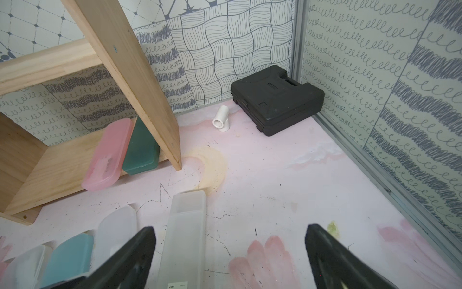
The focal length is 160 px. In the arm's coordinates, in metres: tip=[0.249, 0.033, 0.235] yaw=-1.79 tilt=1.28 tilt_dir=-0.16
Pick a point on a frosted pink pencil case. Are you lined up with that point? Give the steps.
Frosted pink pencil case: at (105, 169)
Going straight down, the gripper lands: below the picture
Error right in the picture ≈ -0.310 m
Error up in the picture ≈ 0.187 m
Picture right, in the arm's axes = (cos(yaw), sin(yaw)) = (cos(-1.79), sin(-1.79)) = (-0.217, -0.976)
Picture up, in the arm's axes = (-sin(yaw), cos(yaw)) = (0.976, -0.217)
Move = error right × picture right + error up × picture up = -0.310 × (-0.217, -0.976) + 0.187 × (0.976, -0.217) = (0.250, 0.262) m
Goal = tip + move = (0.249, 0.033) + (0.250, 0.262) = (0.499, 0.295) m
Distance to move = √(0.250² + 0.262²) = 0.362 m
Lined up (within 0.02 m)? 0.362 ≥ 0.02, so no
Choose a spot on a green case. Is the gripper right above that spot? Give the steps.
Green case: at (142, 155)
Going straight down, the gripper lands: below the picture
Error right in the picture ≈ -0.223 m
Error up in the picture ≈ 0.205 m
Picture right, in the arm's axes = (cos(yaw), sin(yaw)) = (cos(-1.79), sin(-1.79)) = (-0.217, -0.976)
Picture up, in the arm's axes = (-sin(yaw), cos(yaw)) = (0.976, -0.217)
Move = error right × picture right + error up × picture up = -0.223 × (-0.217, -0.976) + 0.205 × (0.976, -0.217) = (0.248, 0.173) m
Goal = tip + move = (0.249, 0.033) + (0.248, 0.173) = (0.497, 0.206) m
Distance to move = √(0.248² + 0.173²) = 0.302 m
Lined up (within 0.02 m)? 0.302 ≥ 0.02, so no
